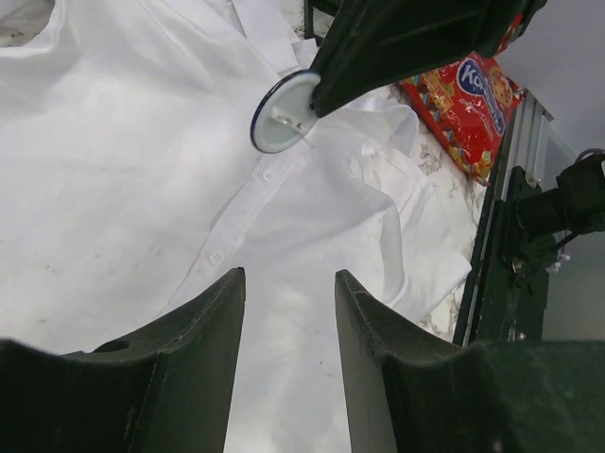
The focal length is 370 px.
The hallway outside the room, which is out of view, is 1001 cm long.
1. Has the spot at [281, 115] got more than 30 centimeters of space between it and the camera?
no
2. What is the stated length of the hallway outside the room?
1001 cm
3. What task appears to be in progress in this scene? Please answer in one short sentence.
A robot appears to be handling or arranging a white garment laid out on a surface.
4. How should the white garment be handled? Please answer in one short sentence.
It should be grasped gently by an edge and moved slowly so that it does not snag or crease.
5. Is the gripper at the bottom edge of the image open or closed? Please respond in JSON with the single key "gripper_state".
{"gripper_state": "open"}
